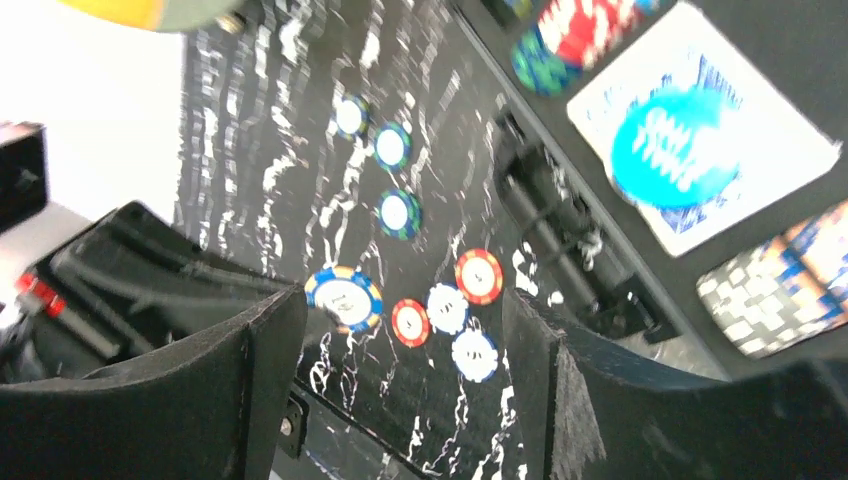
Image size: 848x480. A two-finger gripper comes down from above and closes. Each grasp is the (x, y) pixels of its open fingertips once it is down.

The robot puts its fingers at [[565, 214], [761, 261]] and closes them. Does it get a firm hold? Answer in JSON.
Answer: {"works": false, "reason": "misses"}

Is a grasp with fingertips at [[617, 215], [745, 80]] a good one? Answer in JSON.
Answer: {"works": true}

